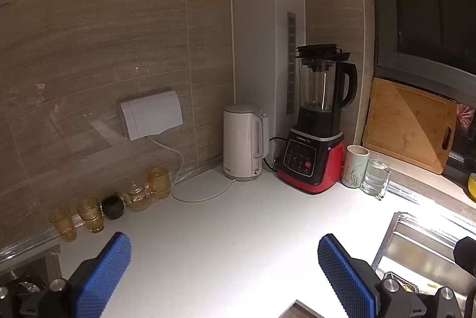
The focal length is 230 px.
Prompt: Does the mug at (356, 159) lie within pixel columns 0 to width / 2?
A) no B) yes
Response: A)

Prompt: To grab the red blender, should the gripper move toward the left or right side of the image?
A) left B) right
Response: B)

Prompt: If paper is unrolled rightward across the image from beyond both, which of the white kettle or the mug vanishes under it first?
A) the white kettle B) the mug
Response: A)

